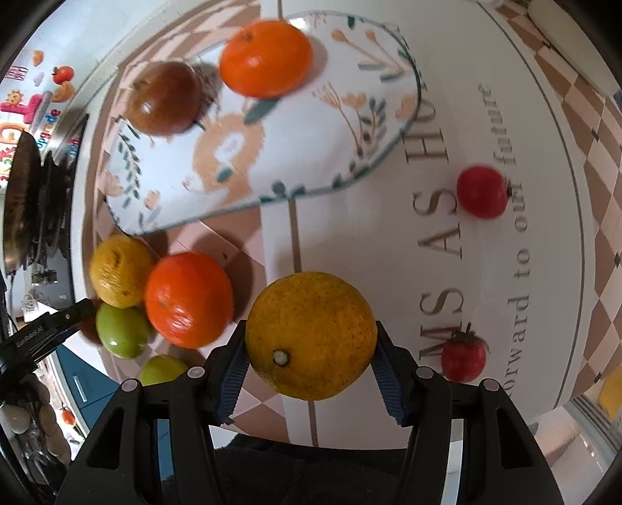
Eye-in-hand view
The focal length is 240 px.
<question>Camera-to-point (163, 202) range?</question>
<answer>approximately 16.7 centimetres</answer>
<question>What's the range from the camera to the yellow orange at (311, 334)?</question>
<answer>approximately 8.2 centimetres</answer>
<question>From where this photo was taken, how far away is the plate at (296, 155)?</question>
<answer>approximately 13.7 centimetres</answer>
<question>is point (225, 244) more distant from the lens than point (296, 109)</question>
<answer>yes</answer>
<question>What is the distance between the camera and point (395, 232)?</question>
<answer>approximately 13.3 centimetres</answer>
